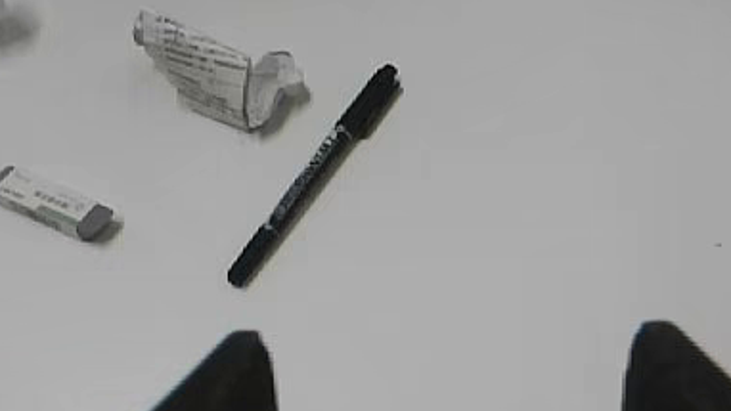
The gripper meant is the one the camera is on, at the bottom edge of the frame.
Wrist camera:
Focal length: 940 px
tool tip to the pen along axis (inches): 11.4
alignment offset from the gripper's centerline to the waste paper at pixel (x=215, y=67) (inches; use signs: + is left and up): 4.0, -1.8
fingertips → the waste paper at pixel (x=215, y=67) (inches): 13.1
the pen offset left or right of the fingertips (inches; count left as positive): 2.3
